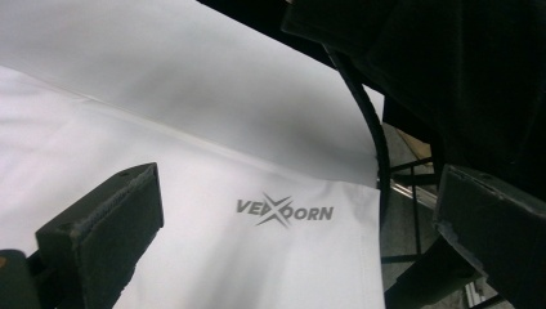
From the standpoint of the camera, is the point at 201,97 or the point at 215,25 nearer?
the point at 201,97

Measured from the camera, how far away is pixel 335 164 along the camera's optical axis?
24.1 centimetres

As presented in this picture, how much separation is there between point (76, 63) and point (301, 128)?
18.6cm

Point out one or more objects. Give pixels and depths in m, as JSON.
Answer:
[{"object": "grey logo", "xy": [283, 213], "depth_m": 0.192}]

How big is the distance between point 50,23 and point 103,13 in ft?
0.153

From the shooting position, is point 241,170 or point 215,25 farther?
point 215,25

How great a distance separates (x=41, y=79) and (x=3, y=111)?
3.5 cm

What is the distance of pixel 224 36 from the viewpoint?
12.01 inches

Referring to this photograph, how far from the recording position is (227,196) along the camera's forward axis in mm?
185

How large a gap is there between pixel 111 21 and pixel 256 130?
17.2 centimetres

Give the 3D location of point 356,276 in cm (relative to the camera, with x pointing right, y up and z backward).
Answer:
(5.4, -7.9, -18.1)

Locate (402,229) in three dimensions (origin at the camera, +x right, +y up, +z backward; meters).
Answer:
(0.518, -0.301, -1.116)

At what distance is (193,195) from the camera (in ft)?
0.580

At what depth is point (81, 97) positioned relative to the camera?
0.633ft

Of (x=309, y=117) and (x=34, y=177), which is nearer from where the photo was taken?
(x=34, y=177)

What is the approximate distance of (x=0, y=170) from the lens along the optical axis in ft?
0.481

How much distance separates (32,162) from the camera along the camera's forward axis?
0.506 feet

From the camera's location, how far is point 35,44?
0.680 ft
